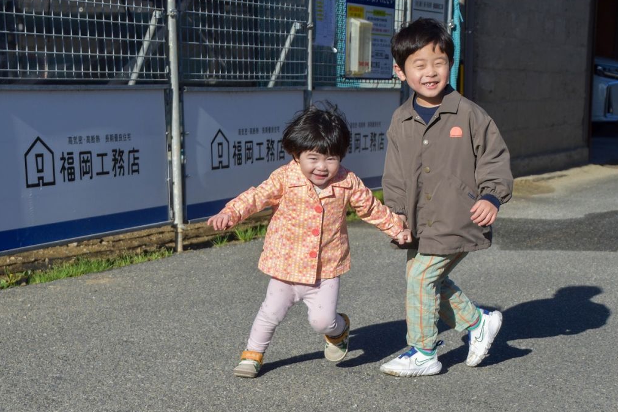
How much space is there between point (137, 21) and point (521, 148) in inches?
247

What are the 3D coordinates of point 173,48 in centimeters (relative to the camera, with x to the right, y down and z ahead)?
(-104, -121, 619)

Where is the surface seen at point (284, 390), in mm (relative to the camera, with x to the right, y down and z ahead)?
(-110, 819, 3601)

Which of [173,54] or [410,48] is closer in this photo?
[410,48]

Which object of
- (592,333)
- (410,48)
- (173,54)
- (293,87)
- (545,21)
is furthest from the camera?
(545,21)

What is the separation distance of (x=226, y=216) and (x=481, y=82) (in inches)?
272

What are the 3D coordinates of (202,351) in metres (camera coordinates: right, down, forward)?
(-0.54, 0.74, 4.11)

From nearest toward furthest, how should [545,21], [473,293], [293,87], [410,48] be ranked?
[410,48], [473,293], [293,87], [545,21]

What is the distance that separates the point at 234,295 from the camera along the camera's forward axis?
5164 millimetres

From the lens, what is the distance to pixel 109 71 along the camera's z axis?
587 cm

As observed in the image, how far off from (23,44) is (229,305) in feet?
7.23

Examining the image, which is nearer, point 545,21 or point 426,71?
point 426,71

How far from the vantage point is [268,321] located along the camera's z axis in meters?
3.71

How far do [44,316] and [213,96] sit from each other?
2518 millimetres

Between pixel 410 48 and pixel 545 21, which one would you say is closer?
pixel 410 48

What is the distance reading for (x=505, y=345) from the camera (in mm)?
4256

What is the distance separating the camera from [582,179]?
36.1 ft

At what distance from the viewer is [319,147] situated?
3.48m

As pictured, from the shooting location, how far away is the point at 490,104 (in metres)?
9.97

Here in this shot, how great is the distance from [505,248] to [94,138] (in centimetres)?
332

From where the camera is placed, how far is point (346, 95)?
7.92 metres

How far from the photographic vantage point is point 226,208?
357 centimetres

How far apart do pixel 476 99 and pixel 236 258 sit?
15.2 feet
